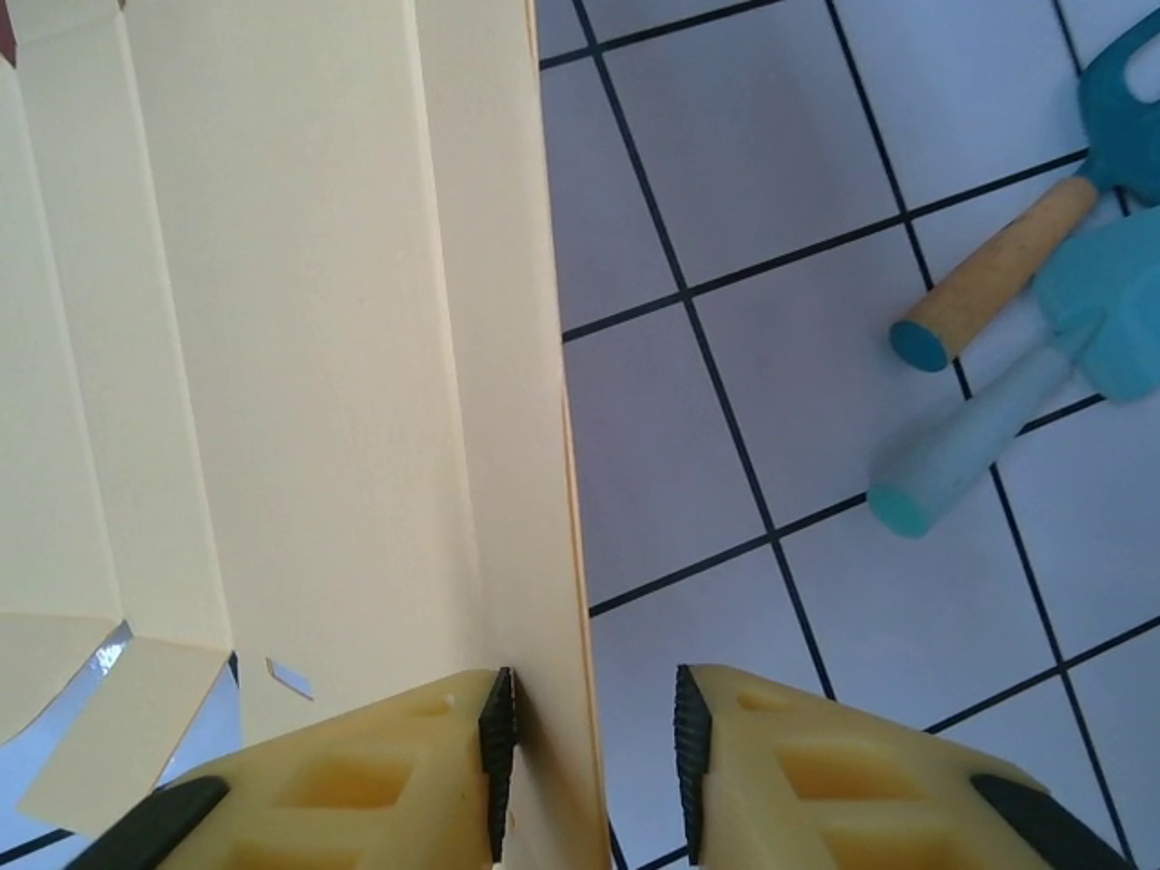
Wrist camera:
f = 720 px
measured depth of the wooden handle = 27.1 cm
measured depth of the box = 14.6 cm
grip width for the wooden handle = 2.1 cm
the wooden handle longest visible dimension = 10.4 cm
